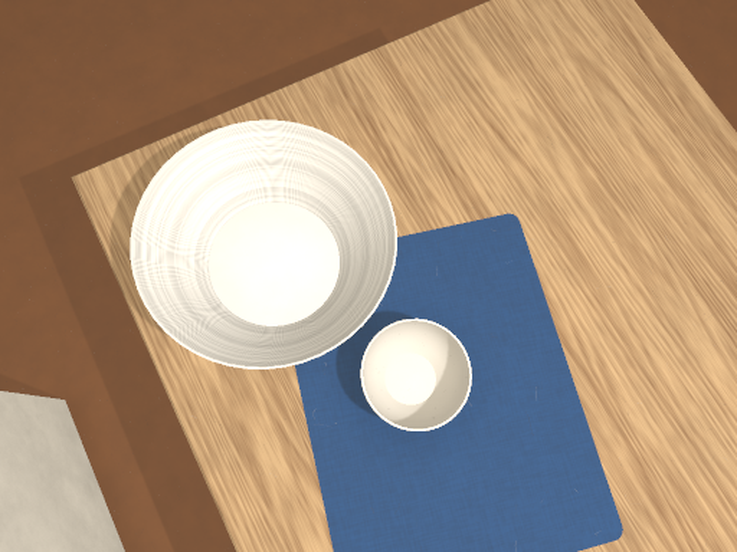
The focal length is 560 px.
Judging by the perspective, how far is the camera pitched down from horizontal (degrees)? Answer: 74
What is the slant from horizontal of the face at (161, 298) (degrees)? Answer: 58
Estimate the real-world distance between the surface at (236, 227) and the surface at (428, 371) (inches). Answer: 8.0
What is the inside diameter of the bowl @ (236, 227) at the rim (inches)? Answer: 7.6
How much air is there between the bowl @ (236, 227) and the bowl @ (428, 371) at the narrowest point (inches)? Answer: 0.9
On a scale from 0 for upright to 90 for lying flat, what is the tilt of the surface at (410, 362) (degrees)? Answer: 90
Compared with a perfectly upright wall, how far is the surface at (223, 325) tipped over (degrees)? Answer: 34
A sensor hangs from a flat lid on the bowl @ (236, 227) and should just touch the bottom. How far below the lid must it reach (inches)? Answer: 2.5
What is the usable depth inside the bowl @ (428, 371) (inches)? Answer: 1.5
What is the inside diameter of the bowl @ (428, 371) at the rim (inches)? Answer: 3.2
